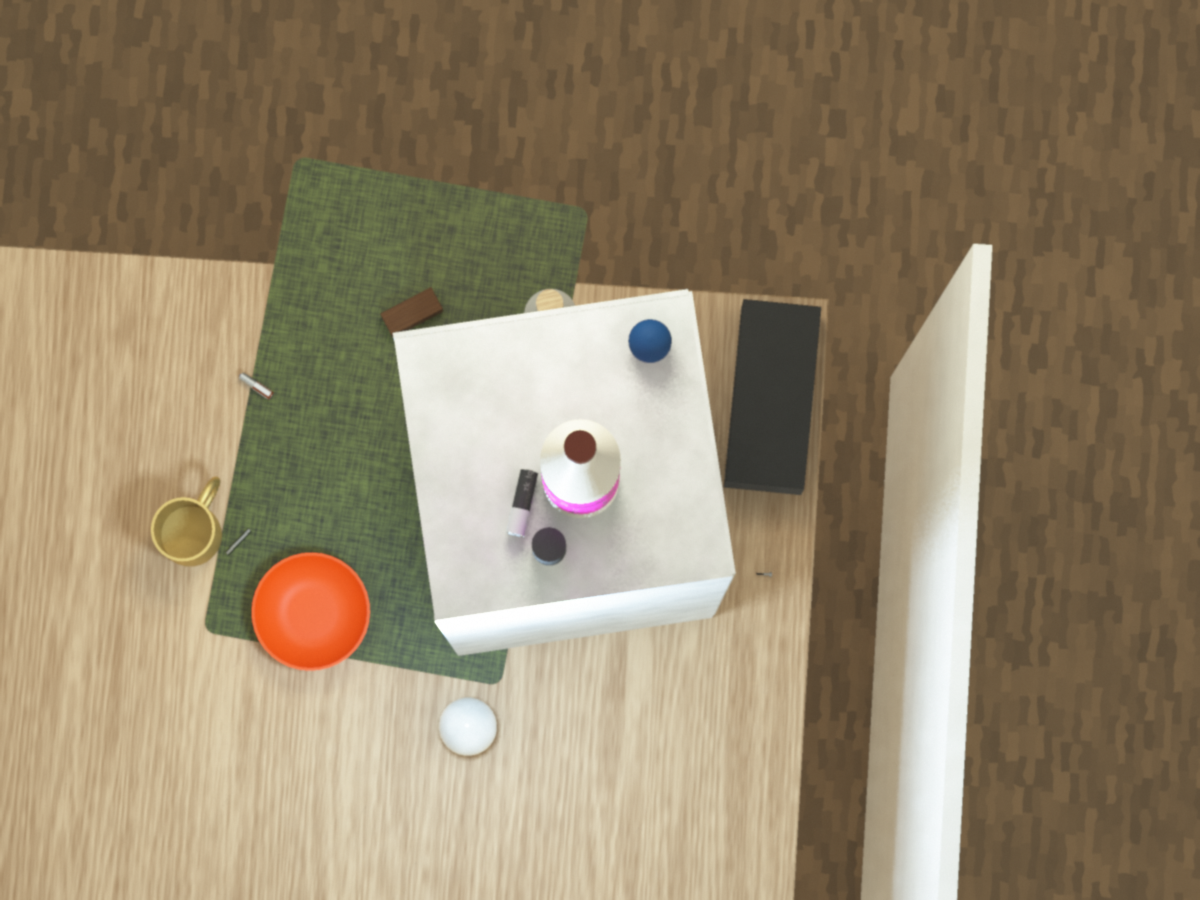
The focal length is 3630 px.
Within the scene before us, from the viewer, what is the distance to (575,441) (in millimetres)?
3307

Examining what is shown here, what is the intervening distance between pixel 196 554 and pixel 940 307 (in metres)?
0.914

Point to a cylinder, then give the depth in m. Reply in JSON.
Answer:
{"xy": [549, 546], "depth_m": 3.551}

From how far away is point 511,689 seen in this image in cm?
421.1

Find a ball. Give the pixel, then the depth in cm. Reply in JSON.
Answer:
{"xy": [467, 726], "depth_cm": 413.9}

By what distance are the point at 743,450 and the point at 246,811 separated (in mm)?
709

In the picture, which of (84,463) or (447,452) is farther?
(84,463)

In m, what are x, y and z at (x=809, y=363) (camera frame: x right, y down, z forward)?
(0.241, -0.100, 4.182)

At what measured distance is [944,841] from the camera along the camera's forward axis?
3818 mm

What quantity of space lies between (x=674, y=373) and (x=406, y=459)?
69.5cm

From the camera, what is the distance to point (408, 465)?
4238 millimetres

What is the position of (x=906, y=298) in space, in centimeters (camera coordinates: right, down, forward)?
(42.1, -20.8, 498.4)

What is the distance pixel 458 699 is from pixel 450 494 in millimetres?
615

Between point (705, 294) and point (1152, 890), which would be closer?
point (705, 294)

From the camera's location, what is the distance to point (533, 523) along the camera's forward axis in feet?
11.814

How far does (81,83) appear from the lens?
5.015 m

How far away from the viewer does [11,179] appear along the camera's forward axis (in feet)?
16.403

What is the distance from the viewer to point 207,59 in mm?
5019

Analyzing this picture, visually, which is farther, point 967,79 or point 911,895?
point 967,79
